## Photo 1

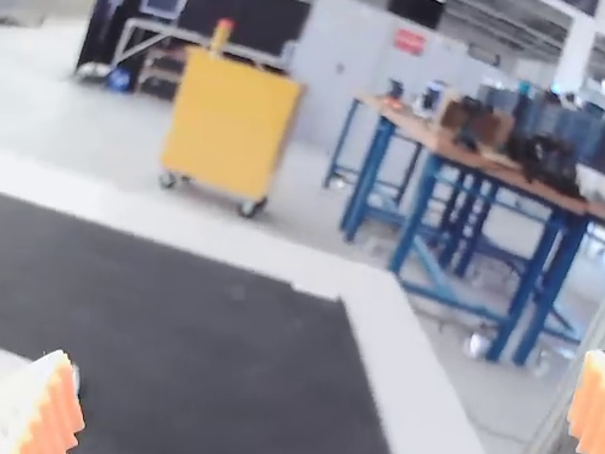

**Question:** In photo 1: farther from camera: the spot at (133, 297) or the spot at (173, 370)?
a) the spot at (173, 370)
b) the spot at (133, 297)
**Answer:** b)

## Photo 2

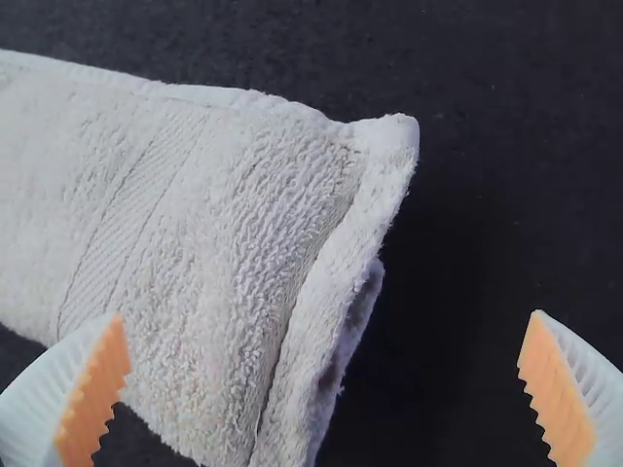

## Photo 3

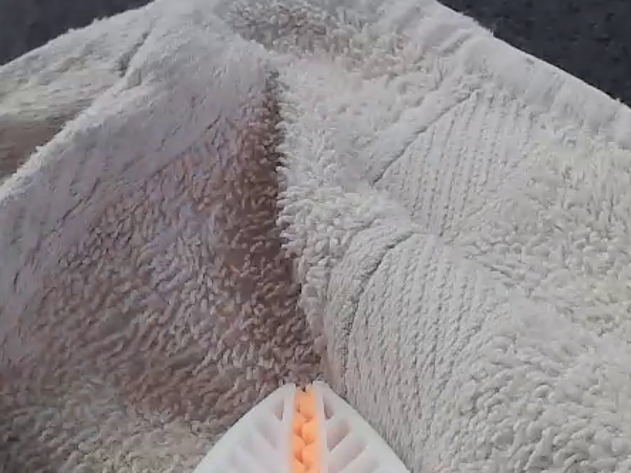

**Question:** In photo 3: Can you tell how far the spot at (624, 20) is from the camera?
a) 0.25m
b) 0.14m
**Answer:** b)

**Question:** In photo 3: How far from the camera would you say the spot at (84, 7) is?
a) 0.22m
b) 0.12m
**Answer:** a)

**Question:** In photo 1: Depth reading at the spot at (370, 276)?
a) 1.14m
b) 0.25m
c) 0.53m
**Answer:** a)

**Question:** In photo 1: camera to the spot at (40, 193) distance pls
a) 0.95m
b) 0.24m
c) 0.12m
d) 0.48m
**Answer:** a)

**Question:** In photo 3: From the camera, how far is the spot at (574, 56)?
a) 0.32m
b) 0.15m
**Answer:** b)

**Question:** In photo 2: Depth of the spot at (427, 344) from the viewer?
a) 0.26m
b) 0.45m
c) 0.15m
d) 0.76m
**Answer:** c)

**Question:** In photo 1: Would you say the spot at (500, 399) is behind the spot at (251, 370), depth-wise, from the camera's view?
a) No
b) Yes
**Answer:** b)

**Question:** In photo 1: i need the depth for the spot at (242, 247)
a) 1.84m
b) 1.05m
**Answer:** b)

